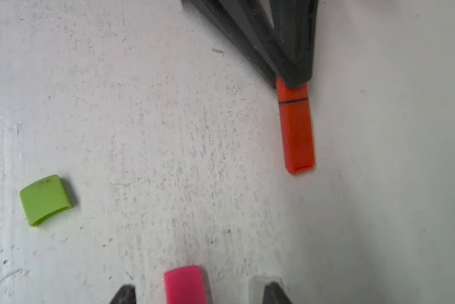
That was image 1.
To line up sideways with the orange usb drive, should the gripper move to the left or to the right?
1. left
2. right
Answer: 2
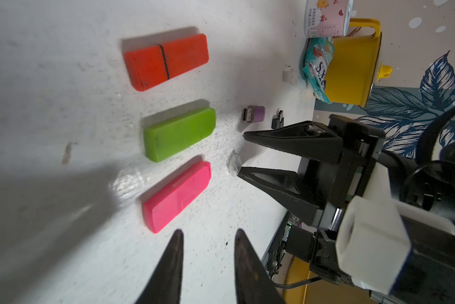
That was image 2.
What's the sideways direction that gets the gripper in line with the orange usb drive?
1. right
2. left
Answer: 2
